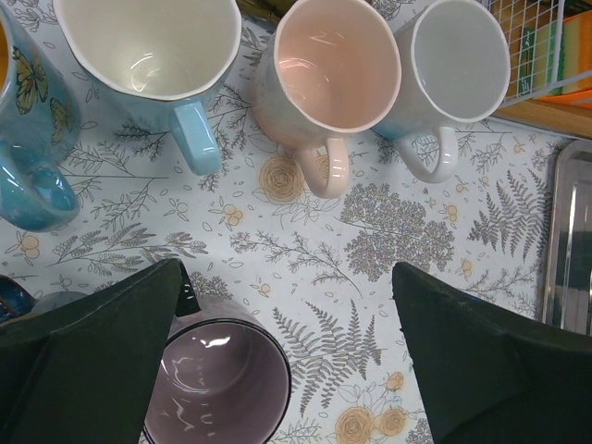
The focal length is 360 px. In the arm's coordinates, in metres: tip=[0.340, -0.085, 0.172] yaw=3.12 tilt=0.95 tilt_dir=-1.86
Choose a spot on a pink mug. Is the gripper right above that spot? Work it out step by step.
Pink mug: at (335, 69)
Going straight down, the gripper lands at: (224, 251)
Offset right in the image ≈ 0.082 m
Offset up in the image ≈ 0.146 m
Image right, in the arm's axes = (cos(yaw), sin(yaw)) = (cos(3.12), sin(3.12)) = (-1.000, 0.022)
Image up, in the arm's axes = (-sin(yaw), cos(yaw)) = (-0.022, -1.000)
Move = offset right × image right + offset up × image up = 0.082 × (-1.000, 0.022) + 0.146 × (-0.022, -1.000) = (-0.085, -0.144) m
Goal = tip + move = (0.340, -0.085) + (-0.085, -0.144) = (0.255, -0.229) m
Length of the move = √((-0.085)² + (-0.144)²) = 0.167 m
Lined up (within 0.02 m)? 0.167 ≥ 0.02, so no
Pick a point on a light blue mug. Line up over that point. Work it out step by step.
Light blue mug: at (153, 47)
Going straight down, the gripper lands at: (224, 251)
Offset right in the image ≈ -0.057 m
Offset up in the image ≈ 0.155 m
Image right, in the arm's axes = (cos(yaw), sin(yaw)) = (cos(3.12), sin(3.12)) = (-1.000, 0.022)
Image up, in the arm's axes = (-sin(yaw), cos(yaw)) = (-0.022, -1.000)
Move = offset right × image right + offset up × image up = -0.057 × (-1.000, 0.022) + 0.155 × (-0.022, -1.000) = (0.054, -0.156) m
Goal = tip + move = (0.340, -0.085) + (0.054, -0.156) = (0.394, -0.241) m
Length of the move = √(0.054² + (-0.156)²) = 0.165 m
Already lined up (within 0.02 m)? 0.165 ≥ 0.02, so no
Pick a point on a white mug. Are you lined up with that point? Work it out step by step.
White mug: at (458, 60)
Going straight down, the gripper lands at: (224, 251)
Offset right in the image ≈ 0.177 m
Offset up in the image ≈ 0.155 m
Image right, in the arm's axes = (cos(yaw), sin(yaw)) = (cos(3.12), sin(3.12)) = (-1.000, 0.022)
Image up, in the arm's axes = (-sin(yaw), cos(yaw)) = (-0.022, -1.000)
Move = offset right × image right + offset up × image up = 0.177 × (-1.000, 0.022) + 0.155 × (-0.022, -1.000) = (-0.180, -0.151) m
Goal = tip + move = (0.340, -0.085) + (-0.180, -0.151) = (0.160, -0.236) m
Length of the move = √((-0.180)² + (-0.151)²) = 0.235 m
Lined up (within 0.02 m)? 0.235 ≥ 0.02, so no
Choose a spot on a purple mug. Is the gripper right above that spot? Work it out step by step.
Purple mug: at (217, 383)
Going straight down, the gripper lands at: (224, 251)
Offset right in the image ≈ -0.007 m
Offset up in the image ≈ -0.105 m
Image right, in the arm's axes = (cos(yaw), sin(yaw)) = (cos(3.12), sin(3.12)) = (-1.000, 0.022)
Image up, in the arm's axes = (-sin(yaw), cos(yaw)) = (-0.022, -1.000)
Move = offset right × image right + offset up × image up = -0.007 × (-1.000, 0.022) + (-0.105) × (-0.022, -1.000) = (0.009, 0.105) m
Goal = tip + move = (0.340, -0.085) + (0.009, 0.105) = (0.349, 0.020) m
Length of the move = √(0.009² + 0.105²) = 0.105 m
Lined up (within 0.02 m)? 0.105 ≥ 0.02, so no
